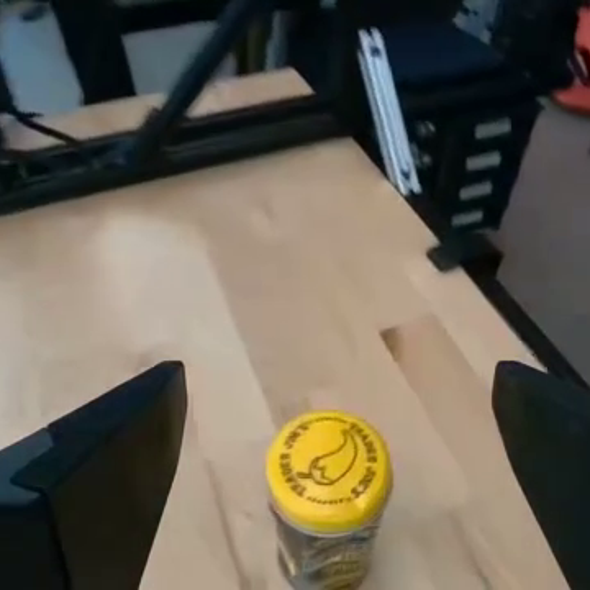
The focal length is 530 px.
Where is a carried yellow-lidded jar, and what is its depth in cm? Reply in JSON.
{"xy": [330, 477], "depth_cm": 19.9}
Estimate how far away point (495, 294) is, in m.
0.399
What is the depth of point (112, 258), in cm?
44.3
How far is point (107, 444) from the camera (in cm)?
7.1
